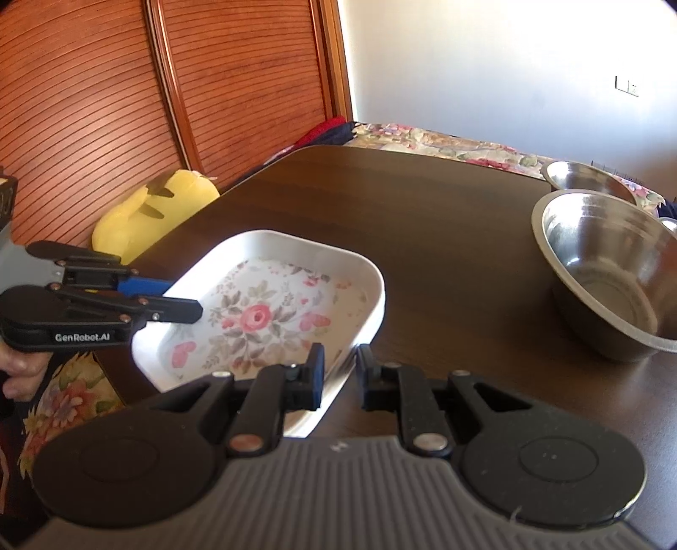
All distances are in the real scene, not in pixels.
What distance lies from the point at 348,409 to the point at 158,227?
25.88 inches

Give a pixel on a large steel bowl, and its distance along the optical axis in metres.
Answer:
[609,271], 0.202 metres

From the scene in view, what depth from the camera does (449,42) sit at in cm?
136.1

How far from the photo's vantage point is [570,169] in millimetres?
261

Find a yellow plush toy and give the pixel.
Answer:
[157, 212]

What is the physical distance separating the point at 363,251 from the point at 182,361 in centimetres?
17.1

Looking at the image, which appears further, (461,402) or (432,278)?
(432,278)

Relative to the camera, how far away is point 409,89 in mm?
1707

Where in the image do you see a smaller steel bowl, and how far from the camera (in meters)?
[584,180], 0.254 meters

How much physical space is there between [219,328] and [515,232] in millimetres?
259

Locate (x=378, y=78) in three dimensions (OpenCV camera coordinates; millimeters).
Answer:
(240, -1332, 1759)

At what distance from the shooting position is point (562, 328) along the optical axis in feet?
0.578

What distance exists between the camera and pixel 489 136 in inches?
63.97

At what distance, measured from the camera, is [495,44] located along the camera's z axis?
47.93 inches

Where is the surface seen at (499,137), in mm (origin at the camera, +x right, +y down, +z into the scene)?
(956, -856, 1589)

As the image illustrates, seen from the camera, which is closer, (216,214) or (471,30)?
(216,214)

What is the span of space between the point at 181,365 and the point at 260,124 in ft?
3.152

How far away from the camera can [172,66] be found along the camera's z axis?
58.5cm

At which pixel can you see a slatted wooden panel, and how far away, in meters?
[106, 106], 0.508 meters

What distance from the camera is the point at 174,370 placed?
0.474ft

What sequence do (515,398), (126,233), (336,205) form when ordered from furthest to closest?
1. (126,233)
2. (336,205)
3. (515,398)
